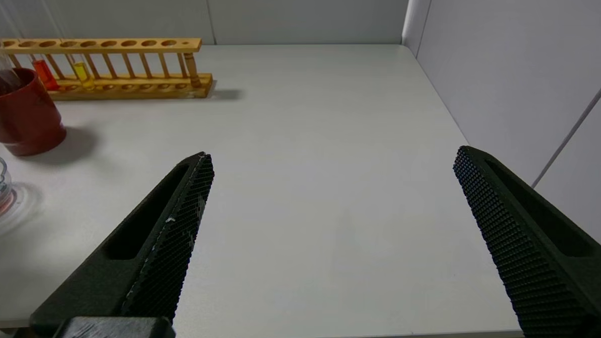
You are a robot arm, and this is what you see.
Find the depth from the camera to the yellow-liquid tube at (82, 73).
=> roughly 23.0 inches
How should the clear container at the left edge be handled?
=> Gently, keeping it upright
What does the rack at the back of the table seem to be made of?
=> Wood
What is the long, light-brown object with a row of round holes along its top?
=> It is a test tube rack.
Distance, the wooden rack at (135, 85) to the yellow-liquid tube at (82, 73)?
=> roughly 3.9 inches
